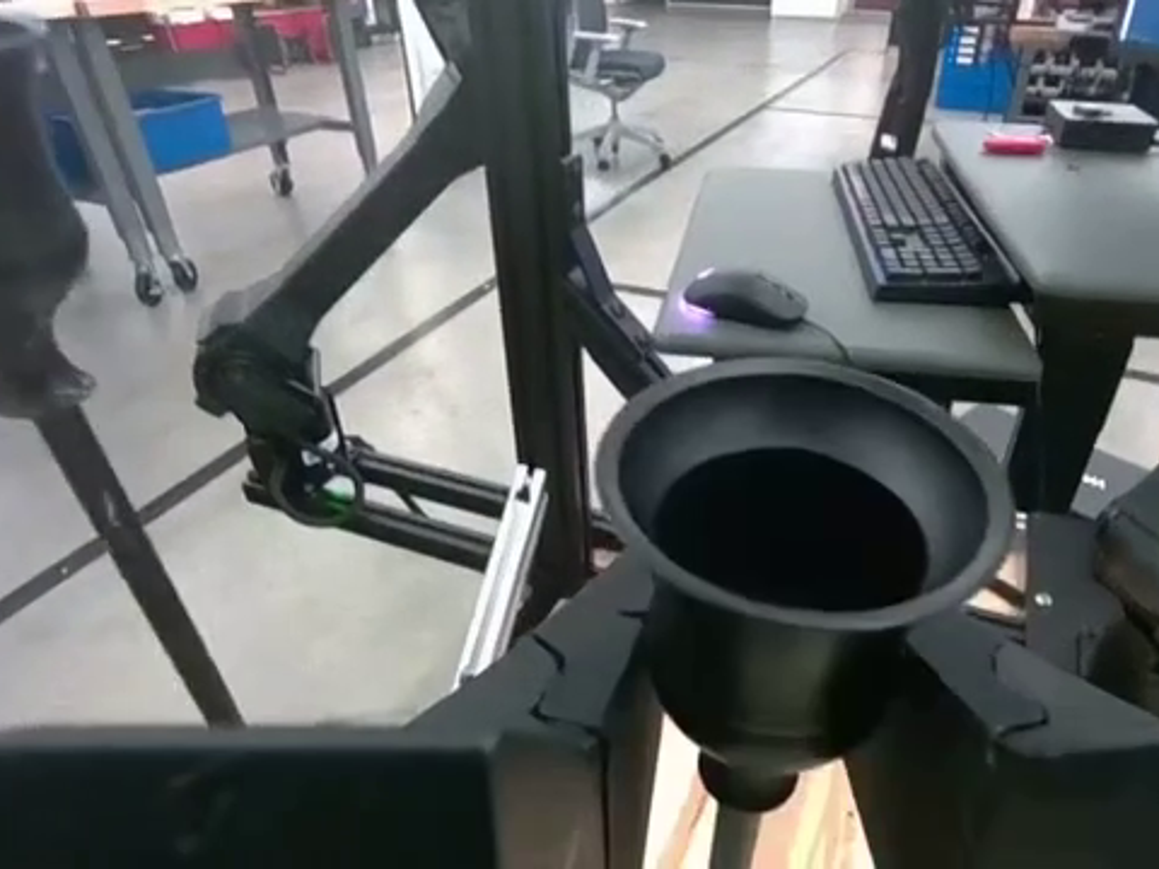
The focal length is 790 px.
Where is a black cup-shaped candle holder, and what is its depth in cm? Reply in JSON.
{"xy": [805, 496], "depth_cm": 9.1}
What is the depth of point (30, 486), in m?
1.986
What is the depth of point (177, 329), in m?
2.702
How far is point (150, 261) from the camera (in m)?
2.851
